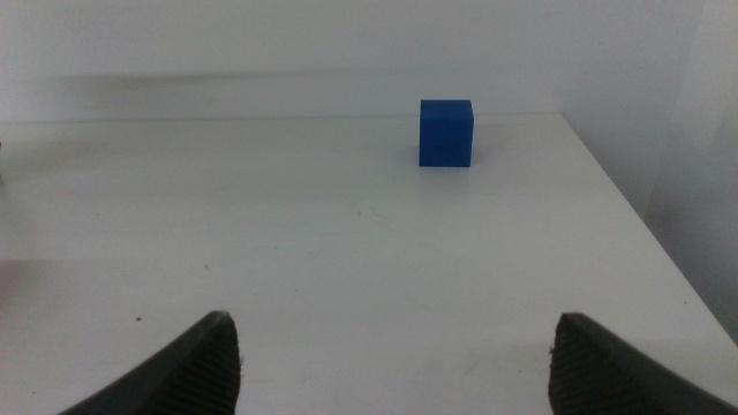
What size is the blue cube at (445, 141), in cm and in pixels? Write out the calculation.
Actual size ≈ 6.7 cm
Edge pixels: (445, 166), (447, 100)
Size in pixels = √((447 − 445)² + (166 − 100)²) = 66 px
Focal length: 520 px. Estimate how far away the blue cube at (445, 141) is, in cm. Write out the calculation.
Distance = focal length × actual size / size in pixels = 520 × 6.7 / 66 = 52.8 cm
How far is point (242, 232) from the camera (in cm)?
42.7
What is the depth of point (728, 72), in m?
0.52
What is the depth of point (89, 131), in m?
0.63
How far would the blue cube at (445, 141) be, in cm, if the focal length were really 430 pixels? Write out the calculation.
Distance = focal length × actual size / size in pixels = 430 × 6.7 / 66 = 43.7 cm
